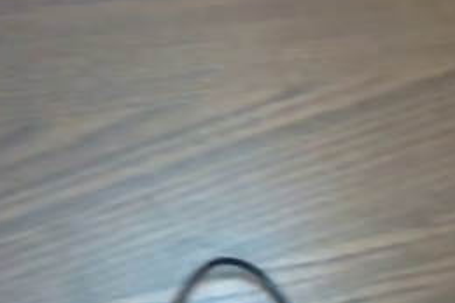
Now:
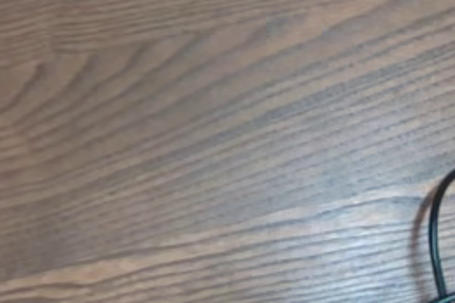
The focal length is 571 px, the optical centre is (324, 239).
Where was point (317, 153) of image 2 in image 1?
[59, 263]
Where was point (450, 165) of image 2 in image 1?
[199, 271]
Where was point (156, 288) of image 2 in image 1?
out of view
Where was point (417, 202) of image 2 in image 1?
out of view
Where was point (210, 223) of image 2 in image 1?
out of view
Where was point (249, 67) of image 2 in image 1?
out of view
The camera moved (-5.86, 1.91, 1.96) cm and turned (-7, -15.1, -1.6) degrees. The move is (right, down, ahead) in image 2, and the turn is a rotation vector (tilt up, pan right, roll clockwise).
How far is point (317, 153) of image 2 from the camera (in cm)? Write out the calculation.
In image 1: (59, 263)
Lens distortion: small
Corrected for the turn = (59, 263) rotated by (7, 15.1, 1.6) degrees = (225, 189)
Parallax in x = 225 - 317 = -92 px
Pixels from centre = 225 - 324 = -99 px
Depth = (focal length × move right - pixels from centre × move ahead) / parallax = (571 × (-5.86) - (-99) × 1.96) / (-92) = (-3346.06 - (-194.04)) / (-92) = -3152.02 / (-92) = 34.3 cm
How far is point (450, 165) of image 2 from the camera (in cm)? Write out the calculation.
In image 1: (199, 271)
Lens distortion: small
Corrected for the turn = (199, 271) rotated by (7, 15.1, 1.6) degrees = (352, 199)
Parallax in x = 352 - 450 = -98 px
Pixels from centre = 352 - 324 = 28 px
Depth = (focal length × move right - pixels from centre × move ahead) / parallax = (571 × (-5.86) - 28 × 1.96) / (-98) = (-3346.06 - 54.88) / (-98) = -3400.94 / (-98) = 34.7 cm
